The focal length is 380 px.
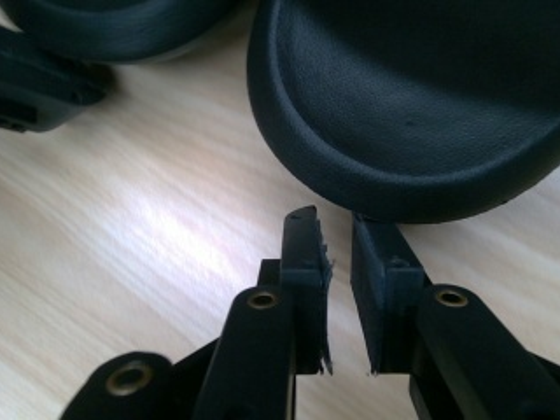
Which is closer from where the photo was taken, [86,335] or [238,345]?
[238,345]

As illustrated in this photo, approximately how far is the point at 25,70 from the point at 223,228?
71 mm

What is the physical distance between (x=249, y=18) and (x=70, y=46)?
2.26 inches

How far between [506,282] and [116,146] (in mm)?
139

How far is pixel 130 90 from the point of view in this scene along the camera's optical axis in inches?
5.51

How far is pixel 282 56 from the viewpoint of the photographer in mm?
86

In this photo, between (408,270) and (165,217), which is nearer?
(408,270)

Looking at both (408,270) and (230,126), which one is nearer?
(408,270)

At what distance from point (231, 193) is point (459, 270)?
0.078 m

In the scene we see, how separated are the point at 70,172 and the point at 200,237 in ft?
0.180

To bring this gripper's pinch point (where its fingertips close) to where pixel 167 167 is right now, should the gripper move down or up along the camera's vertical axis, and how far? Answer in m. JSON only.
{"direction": "up", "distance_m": 0.021}

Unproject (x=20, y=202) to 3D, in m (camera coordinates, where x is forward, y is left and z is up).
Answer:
(0.146, 0.096, 0.003)

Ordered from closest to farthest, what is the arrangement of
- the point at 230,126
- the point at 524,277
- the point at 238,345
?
the point at 238,345, the point at 524,277, the point at 230,126

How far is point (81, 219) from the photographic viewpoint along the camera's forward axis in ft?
0.462

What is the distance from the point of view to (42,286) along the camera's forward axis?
0.142 meters

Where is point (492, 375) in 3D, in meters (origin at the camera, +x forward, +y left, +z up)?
(0.050, -0.029, -0.023)

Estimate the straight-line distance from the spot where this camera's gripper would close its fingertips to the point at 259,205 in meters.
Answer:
0.029

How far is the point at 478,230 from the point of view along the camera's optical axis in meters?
0.115

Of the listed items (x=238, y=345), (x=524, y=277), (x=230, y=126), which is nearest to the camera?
(x=238, y=345)

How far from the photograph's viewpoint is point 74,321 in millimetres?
140

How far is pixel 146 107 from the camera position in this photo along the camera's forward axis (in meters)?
0.138

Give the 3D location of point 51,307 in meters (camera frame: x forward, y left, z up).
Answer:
(0.141, 0.082, -0.035)

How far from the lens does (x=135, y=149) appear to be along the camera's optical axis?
13.8 centimetres

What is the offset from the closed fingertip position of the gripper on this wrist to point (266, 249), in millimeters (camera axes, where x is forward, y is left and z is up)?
(16, 20, -7)

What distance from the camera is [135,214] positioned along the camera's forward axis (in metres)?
0.137

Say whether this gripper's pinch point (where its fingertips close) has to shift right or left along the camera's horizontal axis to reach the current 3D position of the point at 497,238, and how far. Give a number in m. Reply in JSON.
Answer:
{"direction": "right", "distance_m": 0.052}
